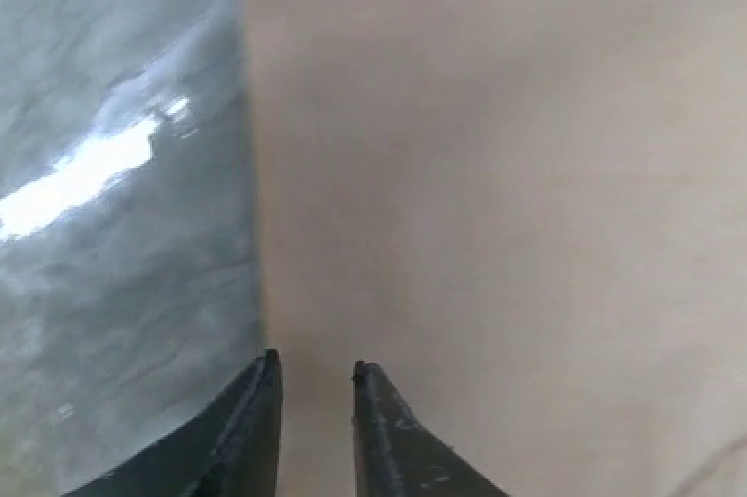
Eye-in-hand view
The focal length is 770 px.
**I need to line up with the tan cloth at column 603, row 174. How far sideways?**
Roughly 5.9 centimeters right for the tan cloth at column 603, row 174.

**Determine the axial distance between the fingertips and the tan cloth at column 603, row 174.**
Around 3.9 centimeters forward.

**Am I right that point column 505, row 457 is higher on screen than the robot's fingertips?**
No.

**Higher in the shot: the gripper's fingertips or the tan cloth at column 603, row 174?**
The tan cloth at column 603, row 174 is higher in the shot.

